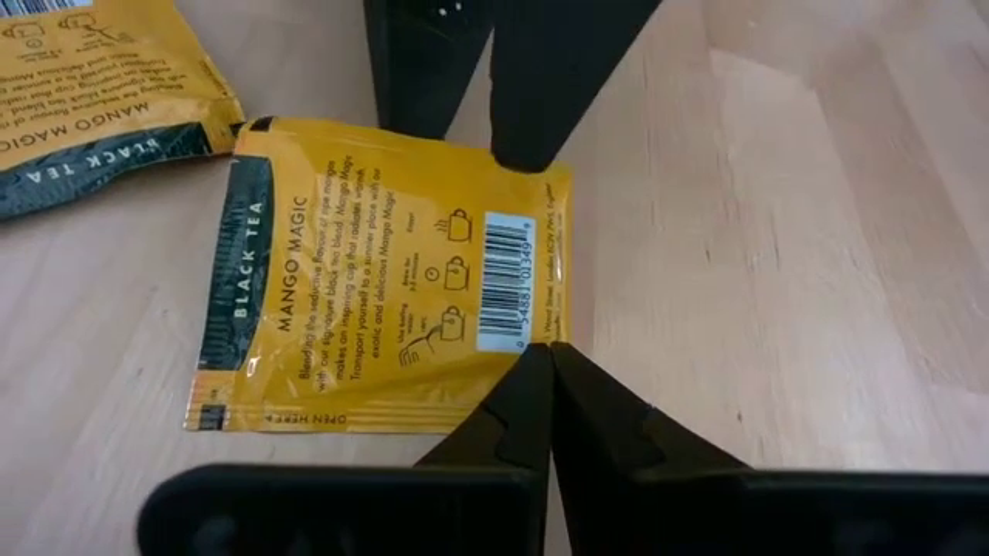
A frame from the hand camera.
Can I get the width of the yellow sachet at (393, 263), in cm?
7.2 centimeters

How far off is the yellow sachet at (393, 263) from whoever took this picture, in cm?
10.3 centimeters

